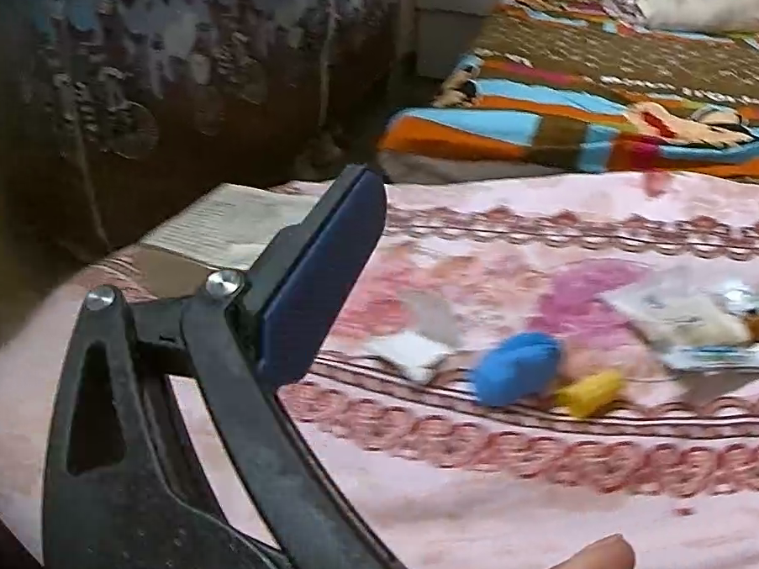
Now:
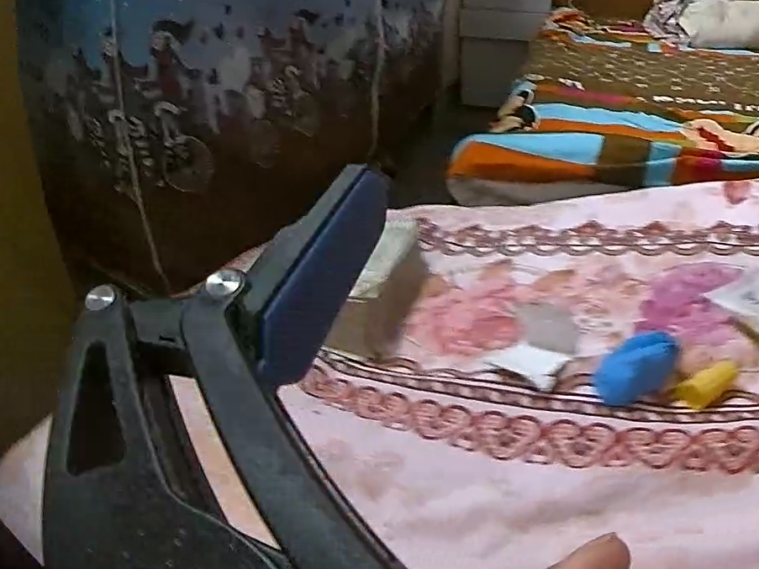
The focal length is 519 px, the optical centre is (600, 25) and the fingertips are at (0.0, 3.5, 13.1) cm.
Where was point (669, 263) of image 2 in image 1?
[574, 256]
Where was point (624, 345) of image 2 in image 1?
[506, 342]
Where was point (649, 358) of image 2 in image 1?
[527, 360]
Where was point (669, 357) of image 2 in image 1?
[550, 360]
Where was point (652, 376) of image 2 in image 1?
[532, 379]
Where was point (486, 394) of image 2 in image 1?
[364, 381]
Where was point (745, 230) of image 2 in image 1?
[660, 226]
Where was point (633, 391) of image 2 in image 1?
[511, 392]
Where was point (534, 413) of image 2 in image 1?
[408, 406]
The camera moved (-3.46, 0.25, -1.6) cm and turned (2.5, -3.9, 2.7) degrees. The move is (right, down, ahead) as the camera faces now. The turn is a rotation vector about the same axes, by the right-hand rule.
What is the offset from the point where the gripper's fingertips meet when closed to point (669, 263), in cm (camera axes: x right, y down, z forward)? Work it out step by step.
In image 1: (574, 256)
Lens distortion: too large to triangulate
Depth ≈ 31.2 cm
Right of the camera ≈ 4.5 cm
Down from the camera ≈ 15.6 cm
Offset = (right, down, depth) − fingertips = (4.5, 15.6, 31.2) − (0.0, 3.5, 13.1) = (4.5, 12.1, 18.1) cm
Between the fingers? no
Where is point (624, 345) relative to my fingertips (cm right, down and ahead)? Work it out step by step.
In image 1: (506, 342)
Lens distortion: too large to triangulate
Depth ≈ 21.3 cm
Right of the camera ≈ 1.1 cm
Down from the camera ≈ 15.2 cm
Offset = (right, down, depth) − fingertips = (1.1, 15.2, 21.3) − (0.0, 3.5, 13.1) = (1.1, 11.7, 8.2) cm
Between the fingers? no
